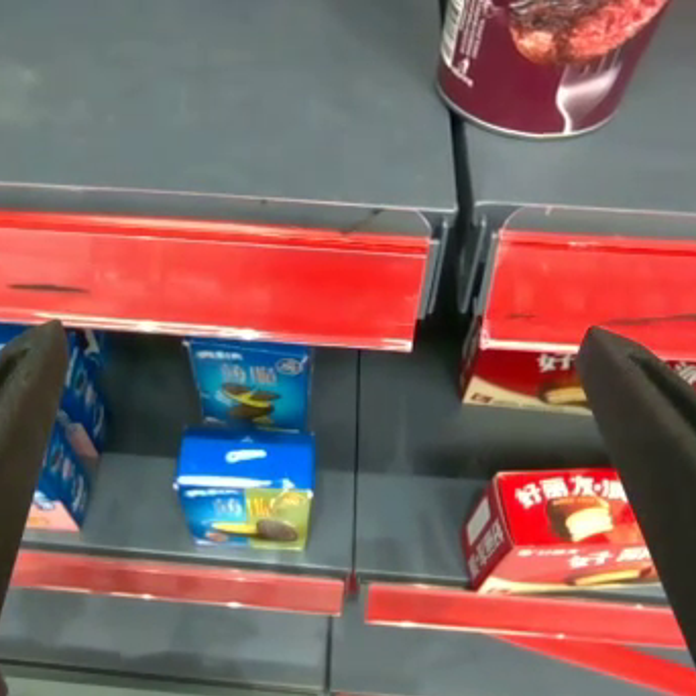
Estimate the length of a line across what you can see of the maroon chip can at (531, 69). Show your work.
Physical span ≈ 6.2 cm
Edges: (438, 69), (633, 69)
Apparent span = 633 - 438 = 195 px
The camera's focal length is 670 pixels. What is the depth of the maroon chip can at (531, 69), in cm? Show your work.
Distance = focal length · physical span / apparent span = 670 · 6.2 / 195 = 21.3 cm
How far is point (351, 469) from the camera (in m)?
0.61
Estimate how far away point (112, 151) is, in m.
0.23
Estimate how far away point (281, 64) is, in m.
0.26
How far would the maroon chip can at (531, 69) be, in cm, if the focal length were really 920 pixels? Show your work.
Distance = focal length · physical span / apparent span = 920 · 6.2 / 195 = 29.3 cm
